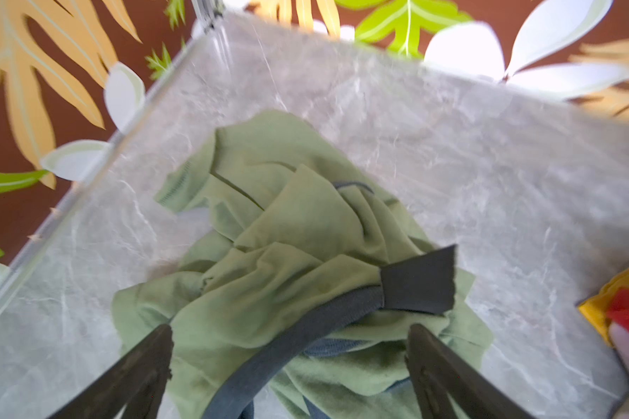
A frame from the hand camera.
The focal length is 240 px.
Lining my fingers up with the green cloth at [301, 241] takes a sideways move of 0.4 in to the right.
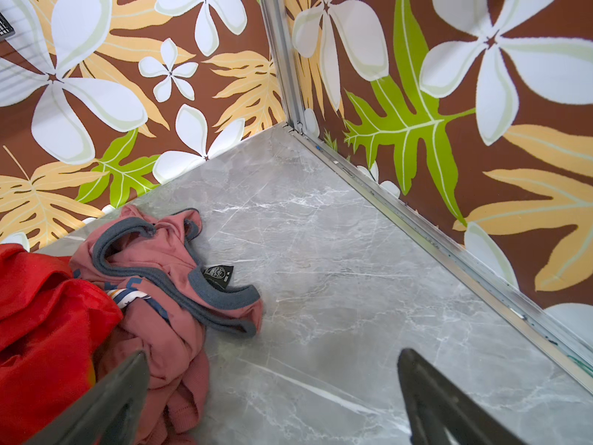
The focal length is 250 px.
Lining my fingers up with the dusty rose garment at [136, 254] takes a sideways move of 6.5 in to the left.
